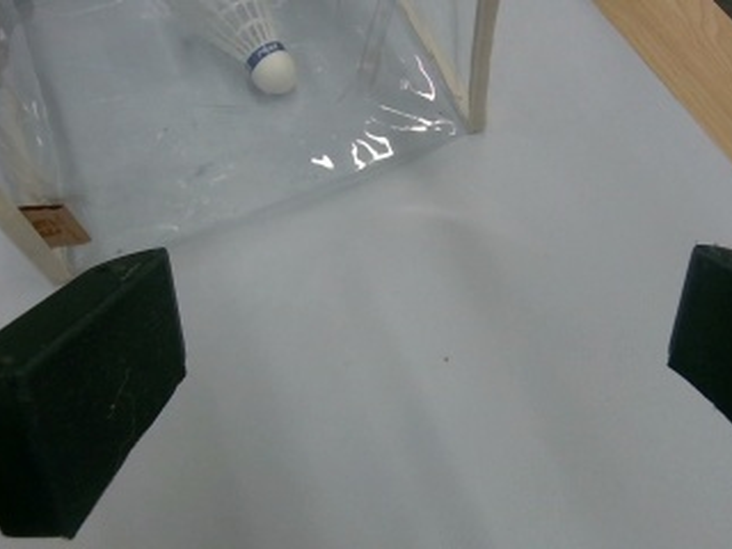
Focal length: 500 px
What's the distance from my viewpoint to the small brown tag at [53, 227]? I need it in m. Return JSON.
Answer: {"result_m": 0.228}
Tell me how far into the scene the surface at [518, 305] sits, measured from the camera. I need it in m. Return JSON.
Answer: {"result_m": 0.252}
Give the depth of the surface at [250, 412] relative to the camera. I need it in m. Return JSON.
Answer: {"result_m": 0.238}
